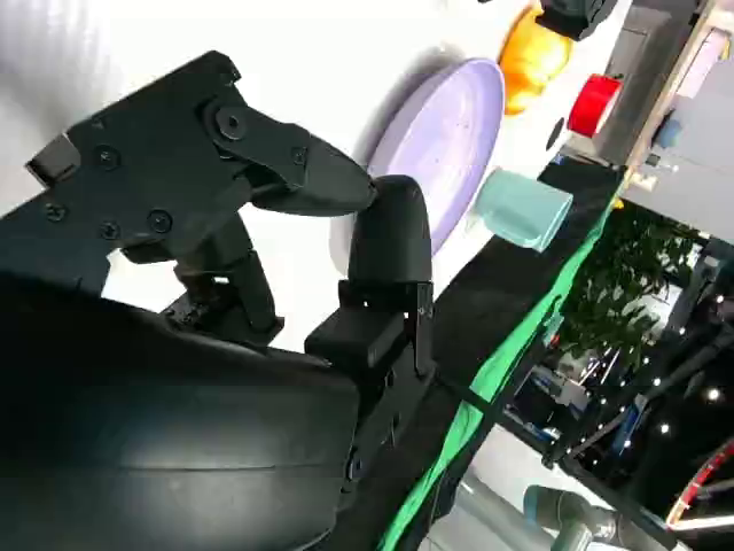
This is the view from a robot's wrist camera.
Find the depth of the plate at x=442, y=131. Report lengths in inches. About 14.3 in.
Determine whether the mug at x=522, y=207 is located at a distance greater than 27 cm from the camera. Yes.
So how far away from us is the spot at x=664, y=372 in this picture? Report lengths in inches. About 201.0 in.
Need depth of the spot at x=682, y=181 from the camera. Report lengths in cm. About 228.9 cm.
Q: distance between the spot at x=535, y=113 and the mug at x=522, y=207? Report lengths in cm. About 14.6 cm.
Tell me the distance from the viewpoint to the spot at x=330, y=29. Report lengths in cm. About 21.4 cm.
